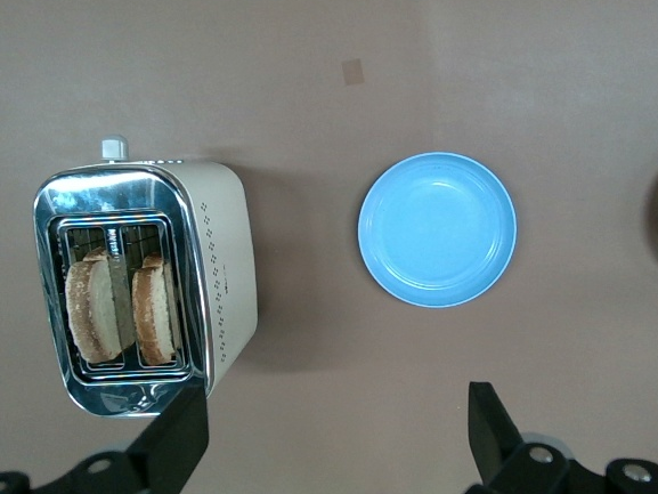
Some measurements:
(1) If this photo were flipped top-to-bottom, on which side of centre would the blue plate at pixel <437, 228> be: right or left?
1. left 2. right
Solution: 2. right
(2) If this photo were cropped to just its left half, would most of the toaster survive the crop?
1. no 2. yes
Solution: 2. yes
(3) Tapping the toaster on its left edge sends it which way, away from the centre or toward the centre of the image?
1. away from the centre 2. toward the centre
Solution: 2. toward the centre
